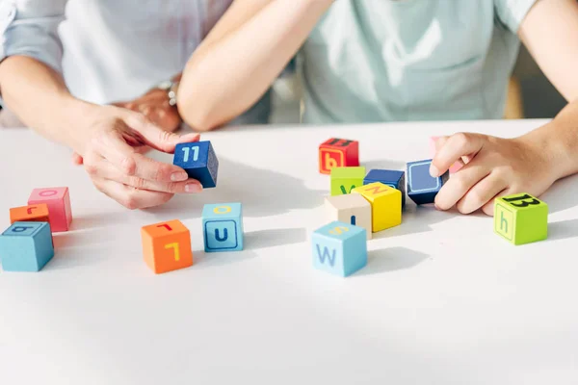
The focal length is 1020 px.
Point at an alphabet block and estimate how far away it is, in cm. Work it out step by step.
Location: (339, 248)
Edges: (312, 245), (366, 251)
Apparent size = sqrt((366 - 312)^2 + (251 - 245)^2) = 54 px
Actual size: about 4.3 cm
Distance = focal length * actual size / apparent size = 1020 * 4.3 / 54 = 81.2 cm
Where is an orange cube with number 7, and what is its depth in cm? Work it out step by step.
Location: (167, 246)
Edges: (150, 224), (183, 268)
Apparent size = sqrt((183 - 150)^2 + (268 - 224)^2) = 55 px
Actual size: about 4.4 cm
Distance = focal length * actual size / apparent size = 1020 * 4.4 / 55 = 81.6 cm
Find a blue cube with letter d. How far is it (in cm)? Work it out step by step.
Location: (223, 227)
Edges: (223, 203), (223, 250)
Apparent size = 250 - 203 = 47 px
Actual size: about 3.9 cm
Distance = focal length * actual size / apparent size = 1020 * 3.9 / 47 = 84.6 cm
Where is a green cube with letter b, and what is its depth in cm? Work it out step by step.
Location: (521, 218)
Edges: (494, 209), (547, 228)
Apparent size = sqrt((547 - 494)^2 + (228 - 209)^2) = 56 px
Actual size: about 4.7 cm
Distance = focal length * actual size / apparent size = 1020 * 4.7 / 56 = 85.6 cm
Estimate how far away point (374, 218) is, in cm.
87.9
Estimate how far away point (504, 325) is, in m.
0.731
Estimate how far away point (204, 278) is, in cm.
81.2
